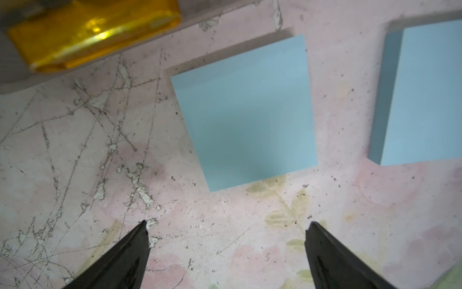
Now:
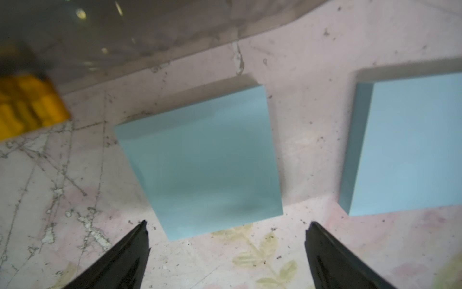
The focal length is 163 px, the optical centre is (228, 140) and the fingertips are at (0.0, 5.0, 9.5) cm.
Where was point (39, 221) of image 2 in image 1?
[93, 177]
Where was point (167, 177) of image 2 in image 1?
[213, 126]
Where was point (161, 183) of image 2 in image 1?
[207, 133]
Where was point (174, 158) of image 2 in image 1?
[221, 107]
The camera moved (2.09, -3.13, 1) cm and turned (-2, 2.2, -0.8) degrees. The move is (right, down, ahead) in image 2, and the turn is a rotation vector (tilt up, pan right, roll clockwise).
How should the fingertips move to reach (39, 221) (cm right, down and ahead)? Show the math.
Match in image 1: (93, 177)
Lens distortion: small
Without the rotation = (93, 177) rotated by (2, -2.2, 0.8) degrees = (83, 170)
Parallax in y = 170 − 221 = -51 px
Pixels from centre = 170 − 140 = 30 px
Depth = (focal length × move down − pixels from centre × move ahead) / parallax = (163 × (-3.13) − 30 × 1) / (-51) = (-510.19 − 30) / (-51) = -540.19 / (-51) = 10.6 cm
Right of the camera ≈ -12.4 cm
Down from the camera ≈ 5.0 cm
From the fingertips = (right, down, depth) − fingertips = (-12.4, 5.0, 10.6) − (0.0, 5.0, 9.5) = (-12.4, 0.0, 1.1) cm
If I closed now, would that point be between the fingertips? no
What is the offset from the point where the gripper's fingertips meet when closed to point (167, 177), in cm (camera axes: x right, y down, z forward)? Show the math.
Match in image 1: (213, 126)
Lens distortion: small
Without the rotation = (213, 126) rotated by (2, -2.2, 0.8) degrees = (207, 120)
Parallax in y = 120 − 177 = -57 px
Pixels from centre = 120 − 140 = -20 px
Depth = (focal length × move down − pixels from centre × move ahead) / parallax = (163 × (-3.13) − (-20) × 1) / (-57) = (-510.19 − (-20)) / (-57) = -490.19 / (-57) = 8.6 cm
Right of the camera ≈ -3.2 cm
Down from the camera ≈ 1.8 cm
From the fingertips = (right, down, depth) − fingertips = (-3.2, 1.8, 8.6) − (0.0, 5.0, 9.5) = (-3.2, -3.2, -0.9) cm
If I closed now, would that point be between the fingertips? no
